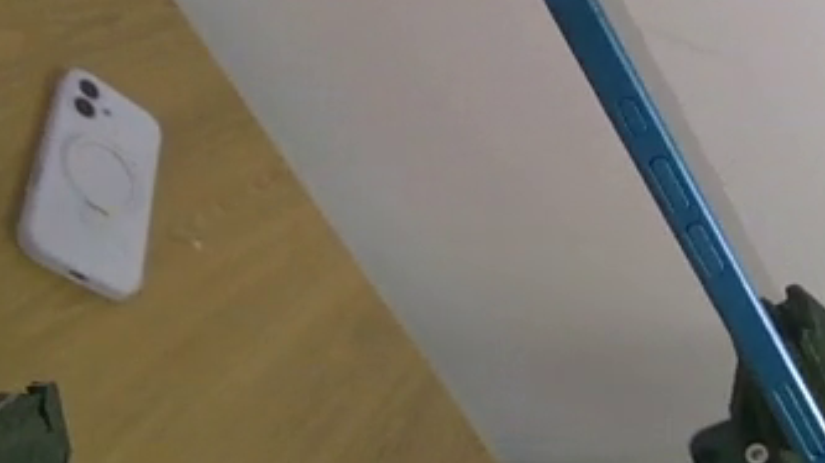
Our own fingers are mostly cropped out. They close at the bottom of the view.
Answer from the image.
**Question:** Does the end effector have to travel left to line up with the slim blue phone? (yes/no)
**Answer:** no

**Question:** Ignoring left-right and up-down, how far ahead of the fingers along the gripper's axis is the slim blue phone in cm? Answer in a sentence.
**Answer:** The remaining forward travel before the fingers are even with the slim blue phone is 7.8 cm.

